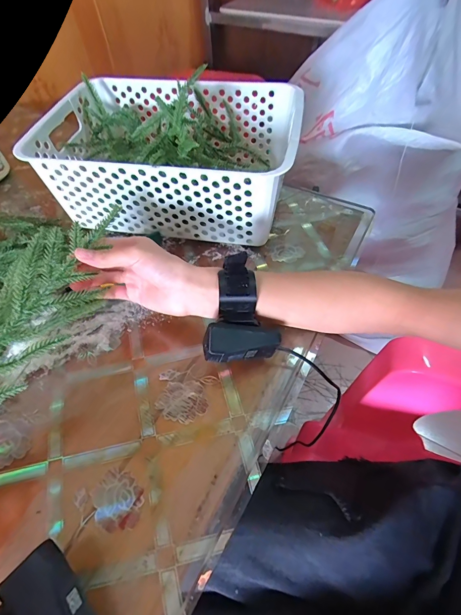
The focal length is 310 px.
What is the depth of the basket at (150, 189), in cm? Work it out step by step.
Opposite edges: (18, 140), (292, 166)
Physical span ≈ 36.5 cm
Span in the image = √((292 − 18)² + (166 − 140)²) = 275 px
Depth = focal length × physical span / span in the image = 310 × 36.5 / 275 = 41.1 cm
